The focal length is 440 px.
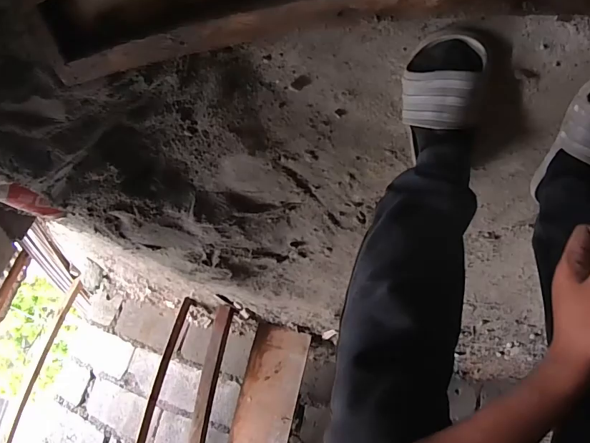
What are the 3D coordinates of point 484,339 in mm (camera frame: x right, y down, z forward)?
(546, 365, 1198)

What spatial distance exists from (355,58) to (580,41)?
336 millimetres

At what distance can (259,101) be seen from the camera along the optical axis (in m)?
0.772

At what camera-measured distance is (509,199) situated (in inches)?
29.38

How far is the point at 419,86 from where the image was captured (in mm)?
586

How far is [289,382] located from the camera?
1437 mm

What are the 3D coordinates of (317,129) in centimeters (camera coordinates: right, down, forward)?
(3.8, -16.2, 77.2)

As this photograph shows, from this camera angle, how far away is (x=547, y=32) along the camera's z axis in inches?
18.80

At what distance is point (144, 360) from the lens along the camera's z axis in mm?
1729

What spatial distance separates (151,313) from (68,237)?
494 millimetres

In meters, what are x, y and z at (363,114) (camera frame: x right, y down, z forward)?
(0.111, -0.177, 0.711)

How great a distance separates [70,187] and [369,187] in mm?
745

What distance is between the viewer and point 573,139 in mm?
540

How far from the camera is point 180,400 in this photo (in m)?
1.636

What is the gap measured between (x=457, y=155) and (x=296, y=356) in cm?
110.1

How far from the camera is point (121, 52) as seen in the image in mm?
619

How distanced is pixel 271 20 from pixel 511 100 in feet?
1.212

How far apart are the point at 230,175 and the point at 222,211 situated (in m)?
0.105
